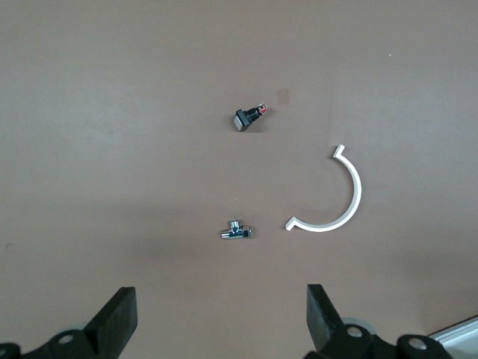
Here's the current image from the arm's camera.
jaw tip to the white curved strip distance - 44.5 cm
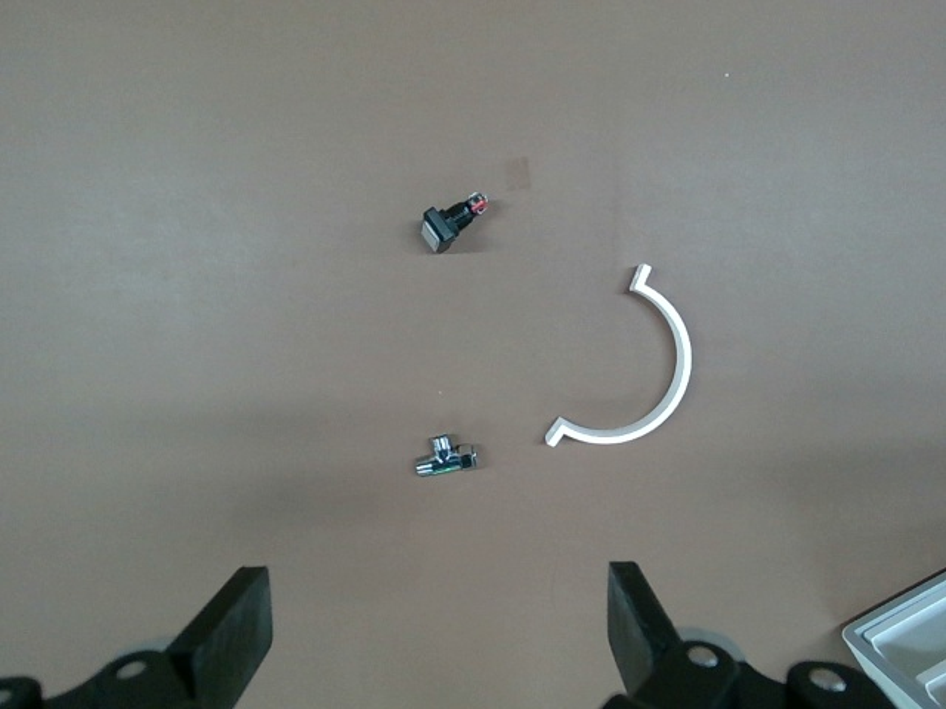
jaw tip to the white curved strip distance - 39.9 cm
